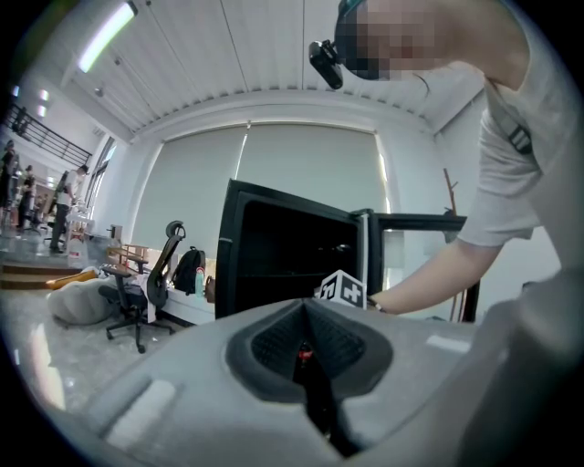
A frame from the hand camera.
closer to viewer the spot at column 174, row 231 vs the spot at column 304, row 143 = The spot at column 174, row 231
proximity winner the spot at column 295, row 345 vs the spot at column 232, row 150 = The spot at column 295, row 345
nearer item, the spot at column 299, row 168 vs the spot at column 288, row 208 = The spot at column 288, row 208
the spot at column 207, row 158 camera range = 5.2 feet
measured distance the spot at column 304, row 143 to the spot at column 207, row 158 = 4.4 feet
